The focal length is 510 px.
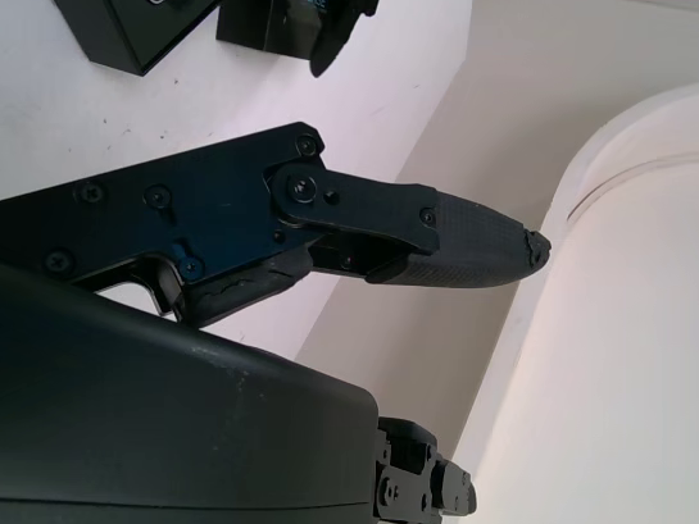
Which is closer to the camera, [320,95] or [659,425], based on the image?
[320,95]

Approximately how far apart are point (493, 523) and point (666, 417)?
1.060 ft

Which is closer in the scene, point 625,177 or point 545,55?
point 625,177

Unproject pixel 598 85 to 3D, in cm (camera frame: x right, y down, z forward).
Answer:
(60.6, -43.1, 123.6)

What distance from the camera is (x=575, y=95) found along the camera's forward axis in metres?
1.233

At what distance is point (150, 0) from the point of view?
0.752 ft

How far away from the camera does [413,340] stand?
96.5cm

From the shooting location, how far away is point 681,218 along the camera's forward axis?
1.001m

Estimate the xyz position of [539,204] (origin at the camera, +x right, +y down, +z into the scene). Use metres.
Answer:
(0.410, -0.125, 1.097)

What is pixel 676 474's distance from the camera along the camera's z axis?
0.750 m

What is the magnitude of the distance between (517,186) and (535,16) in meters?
0.587

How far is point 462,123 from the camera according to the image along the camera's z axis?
123.1 centimetres

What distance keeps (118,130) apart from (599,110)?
3.929 ft

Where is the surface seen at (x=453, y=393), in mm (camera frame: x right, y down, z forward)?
(185, 237, 904)

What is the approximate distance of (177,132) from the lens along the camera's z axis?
1.085 ft

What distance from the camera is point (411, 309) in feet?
3.273

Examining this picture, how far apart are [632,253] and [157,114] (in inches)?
37.06

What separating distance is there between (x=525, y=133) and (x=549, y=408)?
0.660m

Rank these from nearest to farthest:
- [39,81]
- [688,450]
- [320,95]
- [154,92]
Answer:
[39,81]
[154,92]
[320,95]
[688,450]

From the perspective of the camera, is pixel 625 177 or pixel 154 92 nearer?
pixel 154 92

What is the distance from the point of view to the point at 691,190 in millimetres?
1034

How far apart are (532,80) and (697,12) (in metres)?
0.465

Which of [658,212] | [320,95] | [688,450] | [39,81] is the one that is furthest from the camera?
[658,212]
